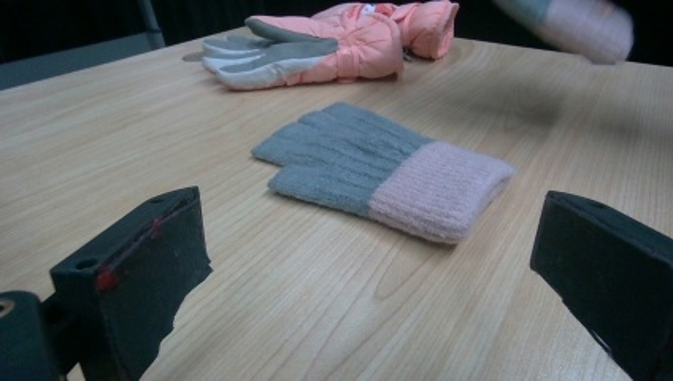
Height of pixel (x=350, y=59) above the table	0.027 metres.
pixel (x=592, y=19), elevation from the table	0.079 metres.
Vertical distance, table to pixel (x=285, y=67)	0.024 metres.
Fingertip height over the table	0.054 metres.
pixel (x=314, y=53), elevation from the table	0.031 metres.
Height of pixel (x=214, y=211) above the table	0.000 metres.
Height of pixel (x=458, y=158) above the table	0.019 metres.
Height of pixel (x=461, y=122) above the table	0.000 metres.
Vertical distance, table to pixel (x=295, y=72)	0.018 metres.
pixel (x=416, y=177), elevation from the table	0.017 metres.
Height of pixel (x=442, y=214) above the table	0.017 metres.
